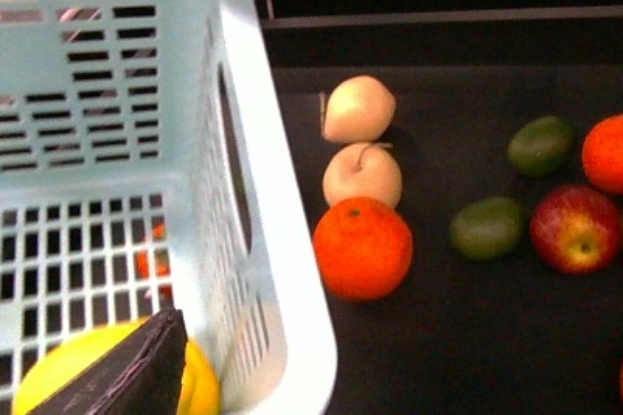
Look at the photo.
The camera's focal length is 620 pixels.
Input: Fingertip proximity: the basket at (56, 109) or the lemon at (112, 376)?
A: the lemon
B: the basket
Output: A
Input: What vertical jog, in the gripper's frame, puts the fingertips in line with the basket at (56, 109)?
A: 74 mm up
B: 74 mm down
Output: B
